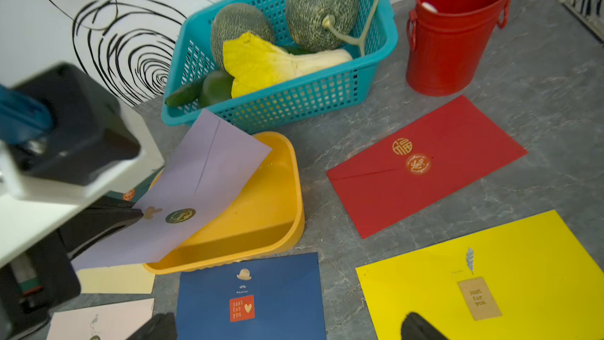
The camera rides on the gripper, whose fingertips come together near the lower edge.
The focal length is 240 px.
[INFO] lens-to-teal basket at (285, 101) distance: 35.5 centimetres.
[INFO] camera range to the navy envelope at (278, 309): 30.9 centimetres.
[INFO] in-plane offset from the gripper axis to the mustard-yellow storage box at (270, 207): Left 3.1 centimetres, down 9.9 centimetres.
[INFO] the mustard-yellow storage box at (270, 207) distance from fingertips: 27.7 centimetres.
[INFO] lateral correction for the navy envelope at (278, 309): Left.
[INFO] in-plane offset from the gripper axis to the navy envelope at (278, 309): Left 1.4 centimetres, down 18.0 centimetres.
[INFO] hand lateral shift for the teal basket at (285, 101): Left 0.7 centimetres.
